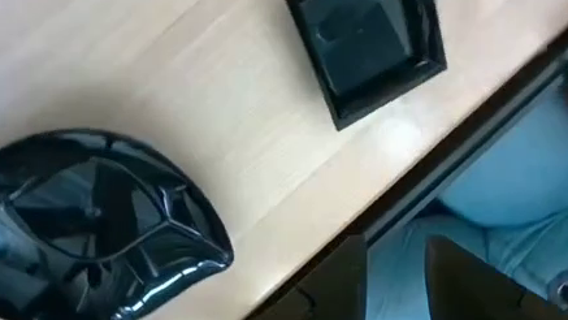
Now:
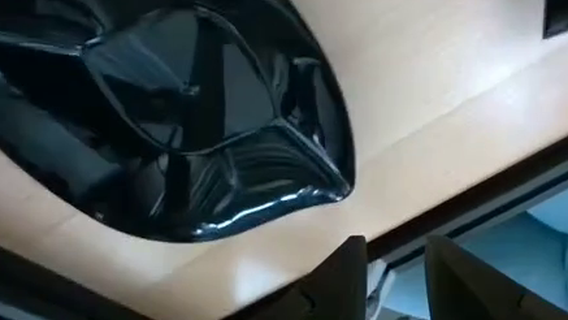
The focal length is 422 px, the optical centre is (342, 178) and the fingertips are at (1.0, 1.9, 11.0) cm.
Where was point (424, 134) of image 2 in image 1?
[282, 207]
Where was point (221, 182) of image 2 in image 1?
[128, 273]
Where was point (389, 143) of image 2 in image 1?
[255, 221]
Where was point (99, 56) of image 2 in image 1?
[19, 206]
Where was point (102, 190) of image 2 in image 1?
[38, 302]
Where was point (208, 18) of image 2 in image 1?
[101, 162]
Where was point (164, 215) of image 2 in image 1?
[88, 309]
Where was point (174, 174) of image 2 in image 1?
[93, 276]
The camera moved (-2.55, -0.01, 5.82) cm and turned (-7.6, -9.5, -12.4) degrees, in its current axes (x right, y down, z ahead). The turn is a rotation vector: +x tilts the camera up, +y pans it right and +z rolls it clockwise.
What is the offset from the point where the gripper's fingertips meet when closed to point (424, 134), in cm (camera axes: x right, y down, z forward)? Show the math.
In image 1: (282, 207)
Lens distortion: small
With the camera's turn undone = (282, 207) rotated by (7.6, 9.5, 12.4) degrees = (353, 145)
Shift in x = 353 − 424 = -71 px
Pixels from centre = 353 − 342 = 11 px
Depth = (focal length × move right − pixels from centre × move ahead) / shift = (422 × (-2.55) − 11 × 5.82) / (-71) = (-1076.1 − 64.02) / (-71) = -1140.12 / (-71) = 16.1 cm
Right of the camera = (x − centre x) × depth / focal length = (424 − 342) × 16.1 / 422 = 3.1 cm
Down from the camera = (y − centre y) × depth / focal length = (134 − 178) × 16.1 / 422 = -1.7 cm
From the fingertips = (right, down, depth) − fingertips = (3.1, -1.7, 16.1) − (1.0, 1.9, 11.0) = (2.1, -3.6, 5.1) cm
Between the fingers? no
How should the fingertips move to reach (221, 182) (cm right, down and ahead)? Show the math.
In image 1: (128, 273)
Lens distortion: small, but the parallax is too slight for a reliable depth
Estimated depth ≈ 12.9 cm
Right of the camera = (x − centre x) × depth / focal length = (221 − 342) × 12.9 / 422 = -3.7 cm
Down from the camera = (y − centre y) × depth / focal length = (182 − 178) × 12.9 / 422 = 0.1 cm
From the fingertips = (right, down, depth) − fingertips = (-3.7, 0.1, 12.9) − (1.0, 1.9, 11.0) = (-4.7, -1.8, 1.9) cm
Between the fingers? no
